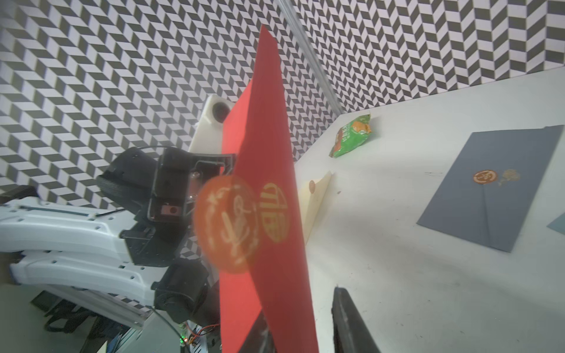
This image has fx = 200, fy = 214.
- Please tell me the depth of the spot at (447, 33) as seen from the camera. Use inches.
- Approximately 17.4 in
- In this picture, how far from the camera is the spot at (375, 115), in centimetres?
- Approximately 63.3 cm
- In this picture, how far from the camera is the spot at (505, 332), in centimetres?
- Approximately 18.3 cm
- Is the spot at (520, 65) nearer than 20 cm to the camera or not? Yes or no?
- No
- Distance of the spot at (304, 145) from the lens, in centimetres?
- Approximately 80.4 cm
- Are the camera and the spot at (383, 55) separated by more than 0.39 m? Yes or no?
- Yes
